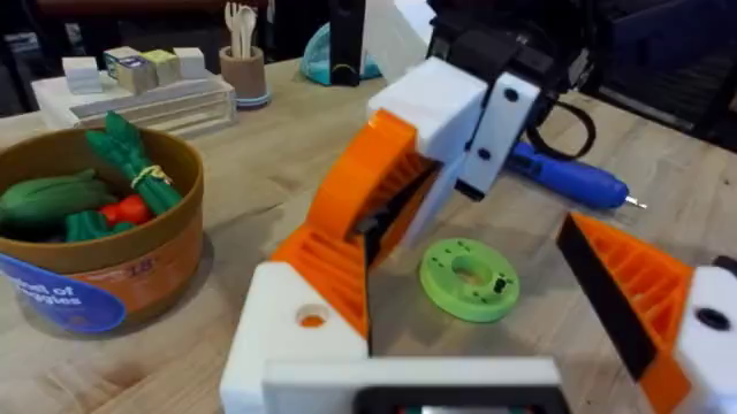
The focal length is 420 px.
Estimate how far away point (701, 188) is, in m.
0.62
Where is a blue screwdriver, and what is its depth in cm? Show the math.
Position in the image: (577, 179)
Edge pixels: (570, 197), (584, 165)
Size in pixels = sqrt((584 - 570)^2 + (197 - 165)^2) = 35 px
Physical size ≈ 4.3 cm
Depth = focal length * physical size / size in pixels = 420 * 4.3 / 35 = 51.6 cm
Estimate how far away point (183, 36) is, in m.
2.79
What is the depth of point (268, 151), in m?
0.52
